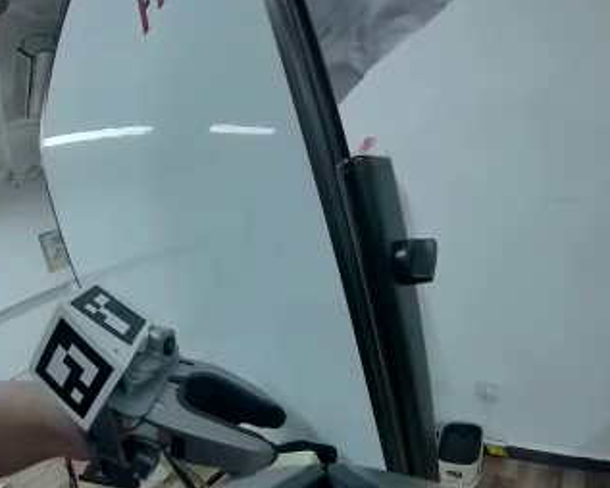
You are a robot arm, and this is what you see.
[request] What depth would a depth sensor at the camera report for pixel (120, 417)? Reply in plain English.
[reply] Depth: 15.3 centimeters.
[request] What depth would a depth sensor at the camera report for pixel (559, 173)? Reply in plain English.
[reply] Depth: 67.8 centimeters.
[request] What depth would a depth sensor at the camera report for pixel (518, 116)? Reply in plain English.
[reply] Depth: 72.7 centimeters.
